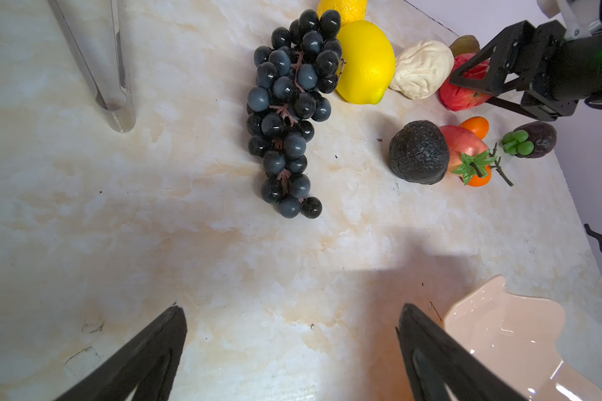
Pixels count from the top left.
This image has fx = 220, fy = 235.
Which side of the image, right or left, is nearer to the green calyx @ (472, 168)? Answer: right
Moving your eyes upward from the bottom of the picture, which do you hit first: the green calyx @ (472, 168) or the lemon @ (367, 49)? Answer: the green calyx
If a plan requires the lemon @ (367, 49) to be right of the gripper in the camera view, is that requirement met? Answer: yes
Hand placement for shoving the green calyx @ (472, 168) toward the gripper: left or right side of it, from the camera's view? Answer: right
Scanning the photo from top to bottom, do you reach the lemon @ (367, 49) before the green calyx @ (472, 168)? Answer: yes
